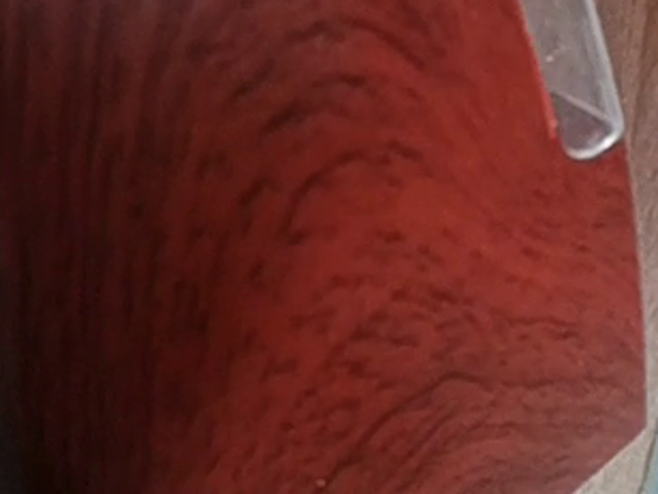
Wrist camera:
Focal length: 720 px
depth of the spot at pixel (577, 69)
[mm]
Approximately 84 millimeters.
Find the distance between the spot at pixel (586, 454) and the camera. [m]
Approximately 0.115 meters.
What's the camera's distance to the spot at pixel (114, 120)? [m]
Approximately 0.059 meters.
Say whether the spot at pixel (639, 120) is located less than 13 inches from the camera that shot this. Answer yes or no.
Yes.
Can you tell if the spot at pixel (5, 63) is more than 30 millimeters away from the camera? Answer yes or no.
Yes.
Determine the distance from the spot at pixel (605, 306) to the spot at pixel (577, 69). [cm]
Approximately 3.7 centimeters.
